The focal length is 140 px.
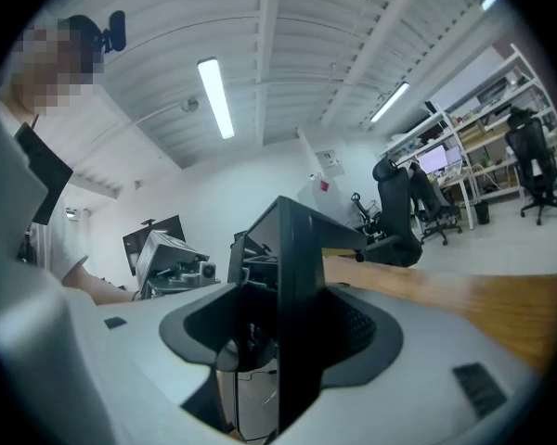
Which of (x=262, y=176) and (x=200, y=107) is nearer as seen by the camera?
(x=200, y=107)

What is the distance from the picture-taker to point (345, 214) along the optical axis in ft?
7.098

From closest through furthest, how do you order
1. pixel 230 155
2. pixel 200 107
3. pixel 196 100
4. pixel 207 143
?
pixel 196 100, pixel 200 107, pixel 207 143, pixel 230 155

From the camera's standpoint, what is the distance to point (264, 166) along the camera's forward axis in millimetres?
2687

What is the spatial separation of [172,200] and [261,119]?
7.485 ft

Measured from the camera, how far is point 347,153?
2.812 meters

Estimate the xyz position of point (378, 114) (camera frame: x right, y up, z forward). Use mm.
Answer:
(2164, 2308, 2146)

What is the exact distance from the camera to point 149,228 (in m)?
1.925

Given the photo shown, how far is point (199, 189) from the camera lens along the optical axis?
2469 millimetres

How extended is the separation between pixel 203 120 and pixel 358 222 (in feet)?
10.788

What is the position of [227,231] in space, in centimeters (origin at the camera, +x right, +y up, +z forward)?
(-92.5, -16.5, 247.4)

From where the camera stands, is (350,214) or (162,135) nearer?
(162,135)

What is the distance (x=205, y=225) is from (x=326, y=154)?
2826 millimetres

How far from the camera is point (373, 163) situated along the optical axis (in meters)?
2.979

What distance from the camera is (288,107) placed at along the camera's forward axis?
82.55 inches

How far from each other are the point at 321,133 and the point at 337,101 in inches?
31.41

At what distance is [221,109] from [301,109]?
5.597ft

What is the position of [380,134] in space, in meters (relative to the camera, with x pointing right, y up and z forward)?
(3.051, 2.592, 3.192)

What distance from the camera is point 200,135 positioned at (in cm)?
202.8

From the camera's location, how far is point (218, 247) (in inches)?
95.36

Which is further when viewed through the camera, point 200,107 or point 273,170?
point 273,170

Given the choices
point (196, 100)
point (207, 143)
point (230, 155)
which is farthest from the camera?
point (230, 155)

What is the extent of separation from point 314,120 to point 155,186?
3.783m
